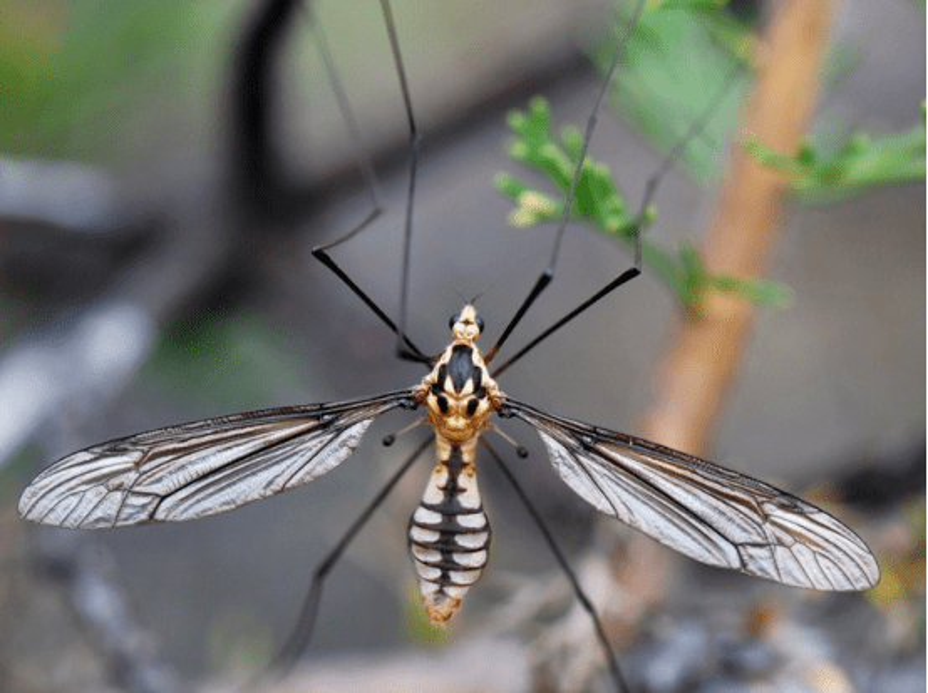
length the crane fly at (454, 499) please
0.036 m
